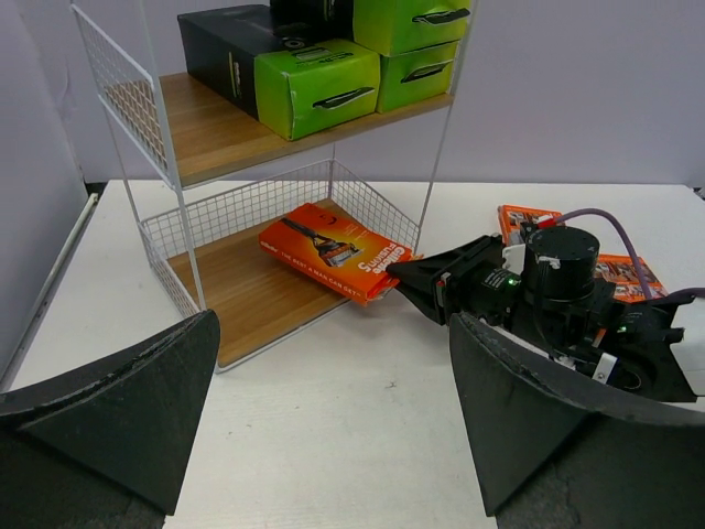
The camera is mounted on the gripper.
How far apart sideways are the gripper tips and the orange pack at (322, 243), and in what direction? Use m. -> left: 0.035 meters
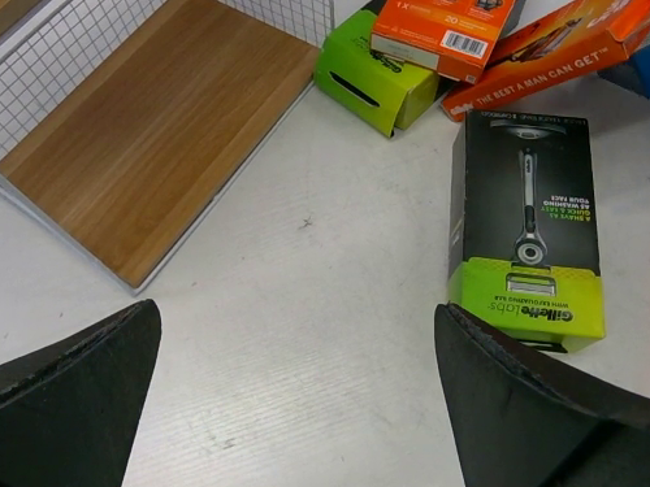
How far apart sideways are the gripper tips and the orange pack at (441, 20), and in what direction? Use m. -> right: 0.104 meters
